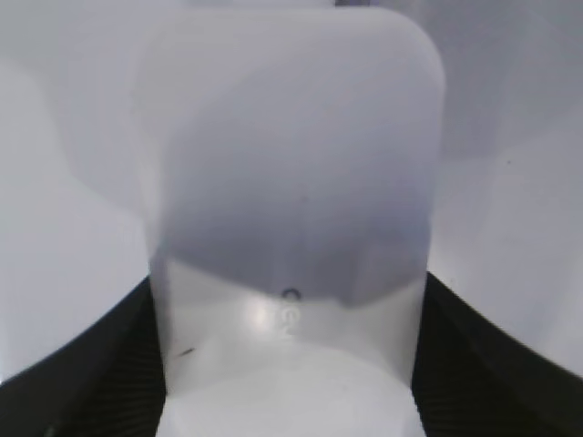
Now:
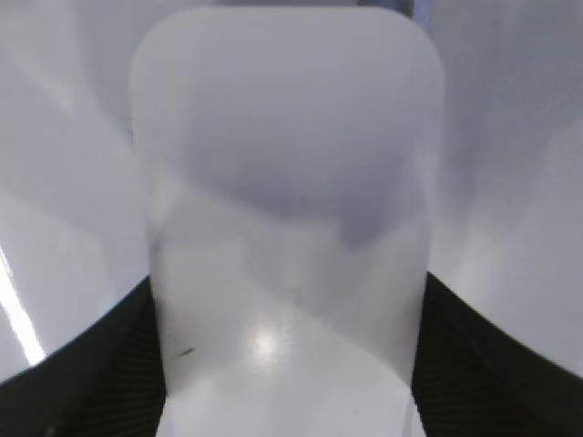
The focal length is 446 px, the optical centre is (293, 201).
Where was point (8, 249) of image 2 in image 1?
[76, 158]
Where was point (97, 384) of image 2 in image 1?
on the gripper
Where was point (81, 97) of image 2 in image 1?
[146, 41]
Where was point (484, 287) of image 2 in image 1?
[439, 215]
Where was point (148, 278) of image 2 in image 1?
on the gripper
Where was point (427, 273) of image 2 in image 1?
on the gripper
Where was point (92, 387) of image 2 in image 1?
on the gripper
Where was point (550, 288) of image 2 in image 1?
[492, 220]
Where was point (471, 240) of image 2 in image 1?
[426, 173]
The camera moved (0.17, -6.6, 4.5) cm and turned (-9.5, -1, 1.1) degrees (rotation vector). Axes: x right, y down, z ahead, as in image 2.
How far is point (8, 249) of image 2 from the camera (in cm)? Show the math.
In image 1: (76, 158)
Lens distortion: small
Corrected for the turn = (76, 158) rotated by (9.5, 1, -1.1) degrees = (78, 86)
Parallax in y = 86 - 249 = -163 px
Pixels from centre = 86 - 201 = -115 px
Depth = (focal length × move down - pixels from centre × move ahead) / parallax = (446 × (-6.6) - (-115) × 4.5) / (-163) = (-2943.6 - (-517.5)) / (-163) = -2426.1 / (-163) = 14.9 cm
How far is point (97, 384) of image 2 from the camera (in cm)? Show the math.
In image 1: it moves with the camera, so can't triangulate
Depth by eye ≈ 7.0 cm
